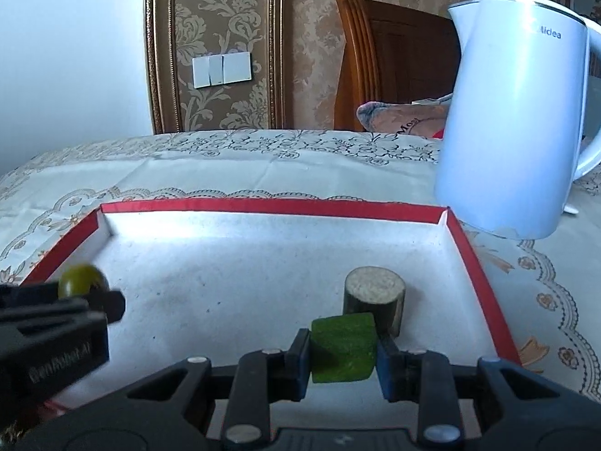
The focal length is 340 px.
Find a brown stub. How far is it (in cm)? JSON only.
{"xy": [375, 297], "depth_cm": 15.8}
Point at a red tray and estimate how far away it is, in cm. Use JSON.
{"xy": [271, 206], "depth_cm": 26.9}
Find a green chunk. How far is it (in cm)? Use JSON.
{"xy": [344, 347], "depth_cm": 12.9}
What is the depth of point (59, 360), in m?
0.084
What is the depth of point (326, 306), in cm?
21.9
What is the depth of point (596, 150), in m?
0.283
